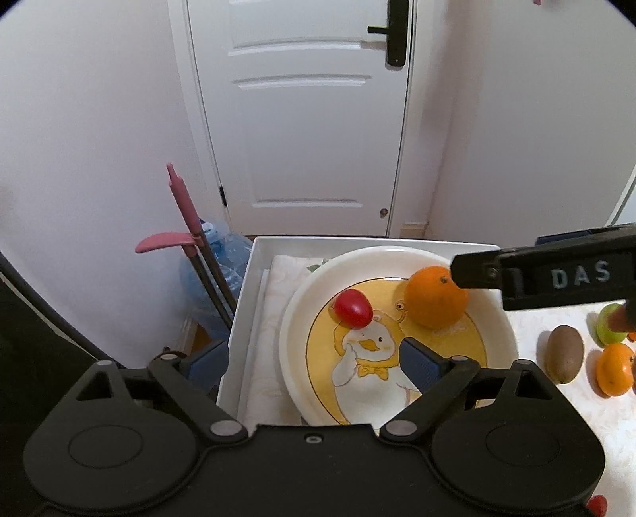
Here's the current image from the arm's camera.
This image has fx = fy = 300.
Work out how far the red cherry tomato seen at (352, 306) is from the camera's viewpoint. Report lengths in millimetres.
The estimated depth of the red cherry tomato seen at (352, 306) from the camera is 243 millimetres.
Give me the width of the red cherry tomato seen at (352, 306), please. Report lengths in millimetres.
The width of the red cherry tomato seen at (352, 306) is 35 millimetres.
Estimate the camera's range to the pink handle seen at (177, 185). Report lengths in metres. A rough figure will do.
The estimated depth of the pink handle seen at (177, 185) from the camera is 0.34 metres.
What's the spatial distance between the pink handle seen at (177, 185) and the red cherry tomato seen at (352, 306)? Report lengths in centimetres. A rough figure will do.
The real-world distance between the pink handle seen at (177, 185) and the red cherry tomato seen at (352, 306) is approximately 27 centimetres.
